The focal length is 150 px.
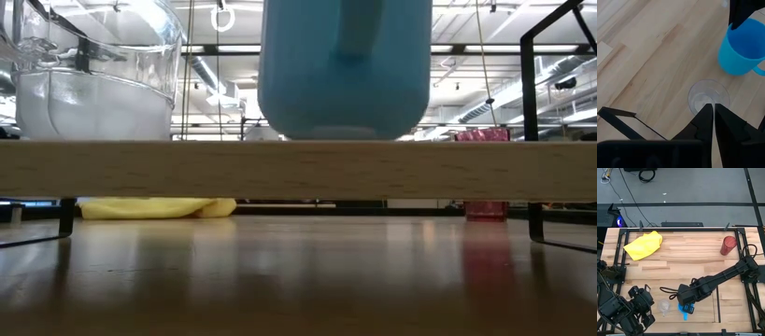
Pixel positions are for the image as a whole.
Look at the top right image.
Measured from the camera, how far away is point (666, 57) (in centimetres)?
41.9

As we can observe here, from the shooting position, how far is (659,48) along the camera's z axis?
0.426 metres

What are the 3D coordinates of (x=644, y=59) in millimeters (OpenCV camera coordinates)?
(-95, -64, 419)

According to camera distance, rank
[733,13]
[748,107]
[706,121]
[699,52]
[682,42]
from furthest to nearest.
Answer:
[682,42] > [699,52] > [748,107] > [733,13] > [706,121]

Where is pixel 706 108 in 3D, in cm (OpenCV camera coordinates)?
(1.7, 1.5, 9.5)

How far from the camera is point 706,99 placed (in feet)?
1.130

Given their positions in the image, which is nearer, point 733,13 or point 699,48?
point 733,13

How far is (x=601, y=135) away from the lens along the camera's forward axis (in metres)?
0.376

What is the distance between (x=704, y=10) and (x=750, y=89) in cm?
27.9

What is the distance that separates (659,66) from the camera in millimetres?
413

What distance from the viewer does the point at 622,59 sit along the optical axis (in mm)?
423

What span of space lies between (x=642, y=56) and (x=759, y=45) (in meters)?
0.292

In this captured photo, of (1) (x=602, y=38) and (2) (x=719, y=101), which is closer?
(2) (x=719, y=101)

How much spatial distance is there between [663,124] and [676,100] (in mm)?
59

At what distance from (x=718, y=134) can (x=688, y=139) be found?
0.034 m

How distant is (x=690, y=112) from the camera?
13.34 inches

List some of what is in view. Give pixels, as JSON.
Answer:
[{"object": "clear cup", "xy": [708, 97]}]

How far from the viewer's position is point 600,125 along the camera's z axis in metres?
0.382
